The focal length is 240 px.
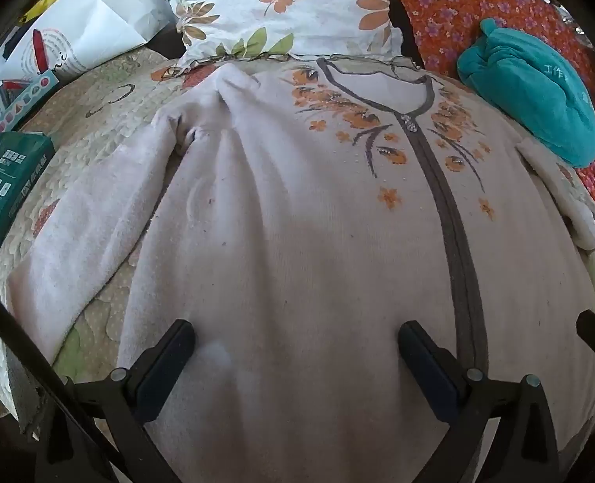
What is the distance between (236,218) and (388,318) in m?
0.098

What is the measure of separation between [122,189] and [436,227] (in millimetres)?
243

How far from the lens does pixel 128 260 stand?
0.405 ft

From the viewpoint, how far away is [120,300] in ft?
0.355

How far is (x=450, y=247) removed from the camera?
0.126 metres

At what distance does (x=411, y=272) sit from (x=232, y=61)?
0.417 metres

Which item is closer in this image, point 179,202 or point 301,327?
point 301,327

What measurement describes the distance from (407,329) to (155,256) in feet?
0.448

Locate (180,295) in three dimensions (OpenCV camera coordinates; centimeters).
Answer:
(-6.1, 2.8, 11.3)

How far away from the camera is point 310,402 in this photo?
0.288 feet

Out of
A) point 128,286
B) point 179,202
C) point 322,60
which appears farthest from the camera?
point 322,60

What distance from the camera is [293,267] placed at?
123 millimetres

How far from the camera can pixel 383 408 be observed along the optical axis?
0.277 feet

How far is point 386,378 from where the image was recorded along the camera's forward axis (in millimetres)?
92

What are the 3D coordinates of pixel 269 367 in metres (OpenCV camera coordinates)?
(-0.013, 0.056, 0.096)

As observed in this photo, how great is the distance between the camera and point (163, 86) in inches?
11.11

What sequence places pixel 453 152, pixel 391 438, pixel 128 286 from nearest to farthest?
pixel 391 438 < pixel 128 286 < pixel 453 152

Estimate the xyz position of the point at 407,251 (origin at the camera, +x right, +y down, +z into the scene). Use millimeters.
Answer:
(61, 5, 125)

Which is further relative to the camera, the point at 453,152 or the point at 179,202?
the point at 453,152

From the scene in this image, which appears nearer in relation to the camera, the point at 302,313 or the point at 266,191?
the point at 302,313

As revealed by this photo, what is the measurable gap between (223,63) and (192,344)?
0.425m

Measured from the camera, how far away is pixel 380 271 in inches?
4.67
